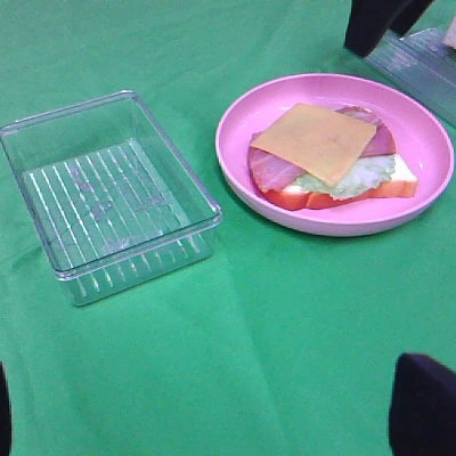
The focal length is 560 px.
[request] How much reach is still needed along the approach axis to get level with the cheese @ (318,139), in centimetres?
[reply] 40.8 cm
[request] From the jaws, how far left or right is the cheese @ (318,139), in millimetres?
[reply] right: 114 mm
